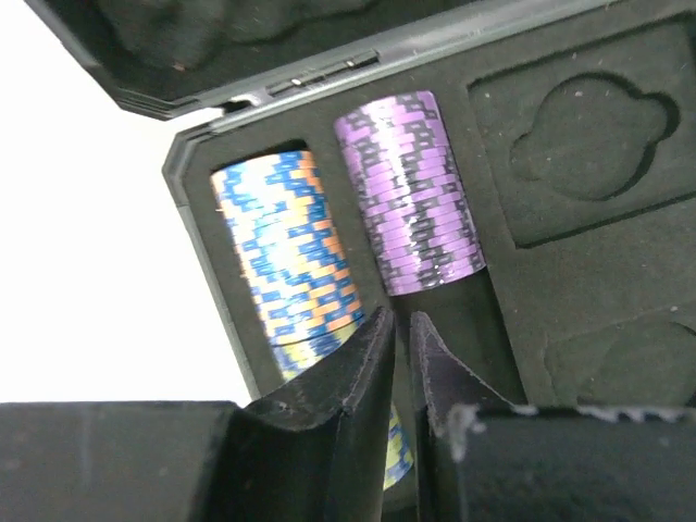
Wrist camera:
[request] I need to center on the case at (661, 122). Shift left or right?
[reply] right
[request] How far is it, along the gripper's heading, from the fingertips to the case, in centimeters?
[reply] 9.1 cm
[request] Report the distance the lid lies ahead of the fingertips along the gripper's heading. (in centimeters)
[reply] 8.7 cm
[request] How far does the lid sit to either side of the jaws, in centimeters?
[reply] left: 8.6 cm
